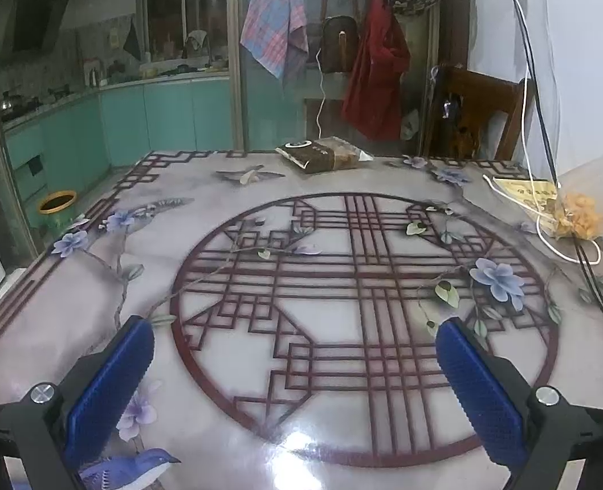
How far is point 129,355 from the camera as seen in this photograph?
0.09 metres

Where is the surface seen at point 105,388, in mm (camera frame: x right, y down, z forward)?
(-49, 37, 74)

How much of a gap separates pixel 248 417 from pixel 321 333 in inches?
4.15

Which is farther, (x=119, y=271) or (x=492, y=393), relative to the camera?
(x=119, y=271)

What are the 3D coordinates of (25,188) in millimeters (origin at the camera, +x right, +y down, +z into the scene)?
(-1657, -310, 1604)

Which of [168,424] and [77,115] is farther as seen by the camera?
[77,115]

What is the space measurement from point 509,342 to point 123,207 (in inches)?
22.33

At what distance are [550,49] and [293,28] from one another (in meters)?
0.73

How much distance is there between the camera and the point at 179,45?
2.65 meters

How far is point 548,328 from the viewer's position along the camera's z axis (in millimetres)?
296

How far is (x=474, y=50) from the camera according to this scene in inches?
35.13

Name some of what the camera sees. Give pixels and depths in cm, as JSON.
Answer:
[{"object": "brown snack bag", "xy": [322, 155], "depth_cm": 62.0}, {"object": "flowery table", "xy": [351, 273], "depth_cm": 38.7}]

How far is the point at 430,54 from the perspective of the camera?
3.330ft

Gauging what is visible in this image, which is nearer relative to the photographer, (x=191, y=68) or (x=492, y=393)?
(x=492, y=393)

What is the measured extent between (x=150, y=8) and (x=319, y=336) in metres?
3.40

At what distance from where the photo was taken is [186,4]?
8.117ft

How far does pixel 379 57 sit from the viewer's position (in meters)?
0.89

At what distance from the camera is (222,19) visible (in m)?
2.56
